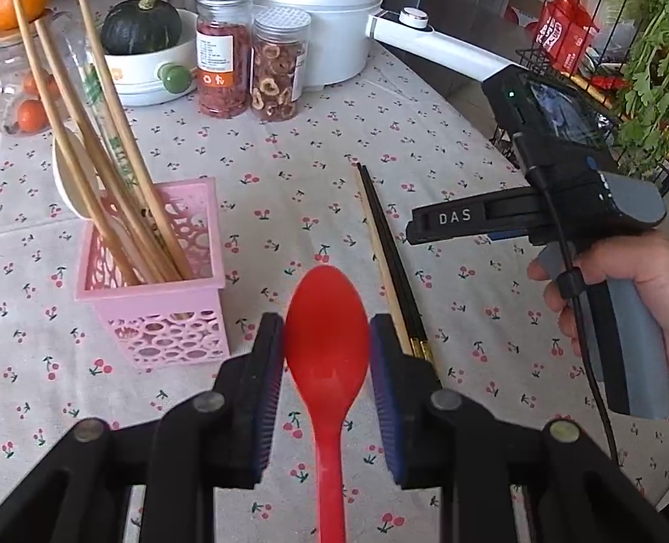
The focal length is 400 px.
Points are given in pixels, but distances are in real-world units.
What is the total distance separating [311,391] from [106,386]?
0.619ft

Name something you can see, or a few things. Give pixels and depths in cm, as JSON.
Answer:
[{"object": "light red plastic spoon", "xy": [327, 337], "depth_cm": 12.2}]

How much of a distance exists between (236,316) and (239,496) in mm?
127

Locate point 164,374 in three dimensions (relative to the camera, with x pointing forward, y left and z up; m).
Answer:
(0.245, 0.113, -0.071)

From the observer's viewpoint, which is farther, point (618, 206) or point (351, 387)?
point (618, 206)

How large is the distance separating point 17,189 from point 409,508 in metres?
0.432

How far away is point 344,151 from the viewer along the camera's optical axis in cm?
40.4

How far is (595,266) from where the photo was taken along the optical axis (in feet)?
0.539

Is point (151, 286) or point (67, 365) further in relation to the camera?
point (67, 365)

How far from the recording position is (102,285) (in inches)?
7.54

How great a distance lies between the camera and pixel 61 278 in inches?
10.35

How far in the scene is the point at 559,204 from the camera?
169 mm

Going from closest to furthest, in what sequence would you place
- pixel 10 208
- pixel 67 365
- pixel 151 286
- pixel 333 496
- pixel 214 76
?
1. pixel 333 496
2. pixel 151 286
3. pixel 67 365
4. pixel 10 208
5. pixel 214 76

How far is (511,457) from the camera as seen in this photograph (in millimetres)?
69

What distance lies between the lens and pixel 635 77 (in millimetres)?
280

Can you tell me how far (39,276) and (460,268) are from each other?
1.169 feet

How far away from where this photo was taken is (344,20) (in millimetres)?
381

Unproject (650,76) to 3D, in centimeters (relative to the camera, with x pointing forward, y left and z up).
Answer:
(27.1, -32.6, 18.5)
